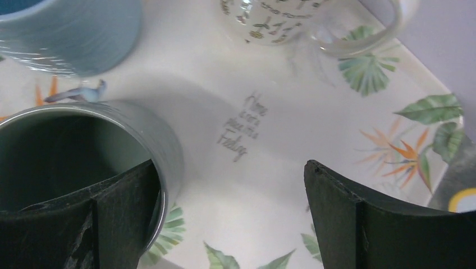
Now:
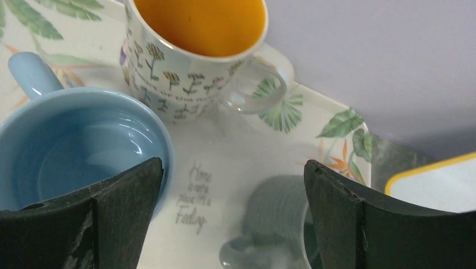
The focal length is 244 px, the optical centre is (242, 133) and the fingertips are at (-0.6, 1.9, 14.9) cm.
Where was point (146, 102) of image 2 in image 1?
[227, 7]
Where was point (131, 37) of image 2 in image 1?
out of view
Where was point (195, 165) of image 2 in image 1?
[254, 94]
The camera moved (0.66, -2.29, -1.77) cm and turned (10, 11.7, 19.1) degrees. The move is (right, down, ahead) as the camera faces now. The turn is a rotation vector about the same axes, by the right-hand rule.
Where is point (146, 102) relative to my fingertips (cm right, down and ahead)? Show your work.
In image 1: (227, 7)
Lens distortion: small
Without the rotation = (227, 7) rotated by (-10, -11.7, -19.1) degrees = (146, 71)
Shift in y = 71 - 102 = -31 px
Pixels from centre = 71 - 133 = -62 px
Depth = (focal length * move down - pixels from centre * move ahead) / shift = (244 * (-2.29) - (-62) * (-1.77)) / (-31) = (-558.76 - 109.74) / (-31) = -668.5 / (-31) = 21.6 cm
Right of the camera = (x - centre x) * depth / focal length = (146 - 242) * 21.6 / 244 = -8.5 cm
Down from the camera = (y - centre y) * depth / focal length = (102 - 133) * 21.6 / 244 = -2.7 cm
From the fingertips = (right, down, depth) - fingertips = (-8.5, -2.7, 21.6) - (-0.6, 1.9, 14.9) = (-7.9, -4.6, 6.7) cm
Between the fingers? no
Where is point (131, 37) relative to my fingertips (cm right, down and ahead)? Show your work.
In image 1: out of view, so can't triangulate
Estimated depth ≈ 14.8 cm
Right of the camera = (x - centre x) * depth / focal length = (131 - 242) * 14.8 / 244 = -6.7 cm
Down from the camera = (y - centre y) * depth / focal length = (37 - 133) * 14.8 / 244 = -5.8 cm
From the fingertips = (right, down, depth) - fingertips = (-6.7, -5.8, 14.8) - (-0.6, 1.9, 14.9) = (-6.1, -7.7, -0.1) cm
Between the fingers? no
